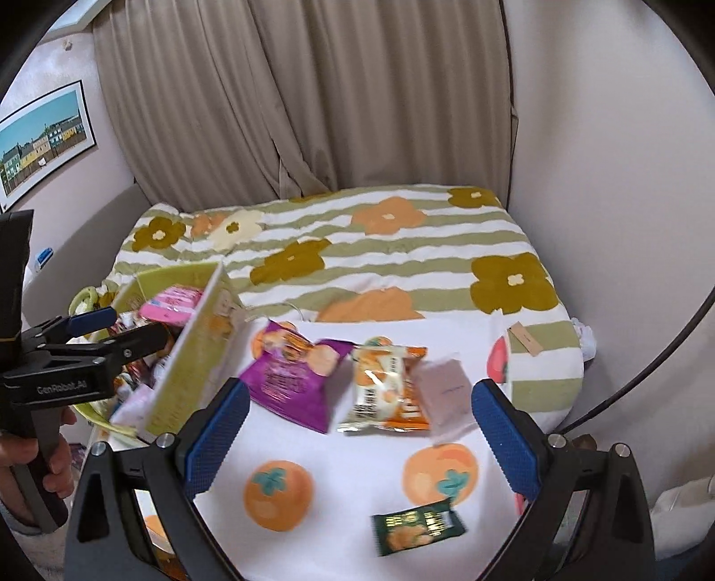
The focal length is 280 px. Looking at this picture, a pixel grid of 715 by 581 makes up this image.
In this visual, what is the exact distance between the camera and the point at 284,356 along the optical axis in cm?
32.6

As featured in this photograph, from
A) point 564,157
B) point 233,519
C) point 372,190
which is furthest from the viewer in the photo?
point 372,190

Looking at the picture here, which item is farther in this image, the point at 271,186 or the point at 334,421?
the point at 271,186

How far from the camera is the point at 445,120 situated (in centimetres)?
106.8

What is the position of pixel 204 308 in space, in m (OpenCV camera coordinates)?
(-0.222, 0.005, 0.353)

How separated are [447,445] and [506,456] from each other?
0.244 meters

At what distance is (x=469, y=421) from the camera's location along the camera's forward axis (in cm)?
28.1

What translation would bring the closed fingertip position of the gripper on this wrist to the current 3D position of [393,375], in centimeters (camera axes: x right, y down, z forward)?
(3.9, 4.5, 17.8)

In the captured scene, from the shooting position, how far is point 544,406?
475 millimetres

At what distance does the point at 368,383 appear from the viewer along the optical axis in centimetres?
30.9

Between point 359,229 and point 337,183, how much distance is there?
532 millimetres

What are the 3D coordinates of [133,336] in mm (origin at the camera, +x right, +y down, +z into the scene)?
(-130, 18, 118)

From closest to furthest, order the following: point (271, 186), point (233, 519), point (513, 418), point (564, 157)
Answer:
1. point (513, 418)
2. point (233, 519)
3. point (564, 157)
4. point (271, 186)

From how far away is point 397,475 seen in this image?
0.885ft

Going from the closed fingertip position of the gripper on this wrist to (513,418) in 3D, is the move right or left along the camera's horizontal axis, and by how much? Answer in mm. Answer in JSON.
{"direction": "right", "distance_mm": 53}

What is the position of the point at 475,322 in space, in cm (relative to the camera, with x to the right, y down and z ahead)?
(18.4, 2.8, 40.4)

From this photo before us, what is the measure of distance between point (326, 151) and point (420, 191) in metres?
0.503

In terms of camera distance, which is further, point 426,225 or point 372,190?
point 372,190

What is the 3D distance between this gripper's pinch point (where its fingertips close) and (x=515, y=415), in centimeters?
7.4

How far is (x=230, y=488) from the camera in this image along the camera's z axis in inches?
10.58

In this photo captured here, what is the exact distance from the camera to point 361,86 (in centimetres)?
95.0

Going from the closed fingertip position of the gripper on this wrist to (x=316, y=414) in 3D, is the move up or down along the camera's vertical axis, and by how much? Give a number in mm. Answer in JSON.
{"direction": "down", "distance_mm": 97}

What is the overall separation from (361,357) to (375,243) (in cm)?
65.2

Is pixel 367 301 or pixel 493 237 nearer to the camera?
pixel 367 301

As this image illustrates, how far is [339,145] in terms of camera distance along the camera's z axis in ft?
3.959

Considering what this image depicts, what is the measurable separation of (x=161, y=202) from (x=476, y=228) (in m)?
1.684

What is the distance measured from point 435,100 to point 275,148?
0.830 meters
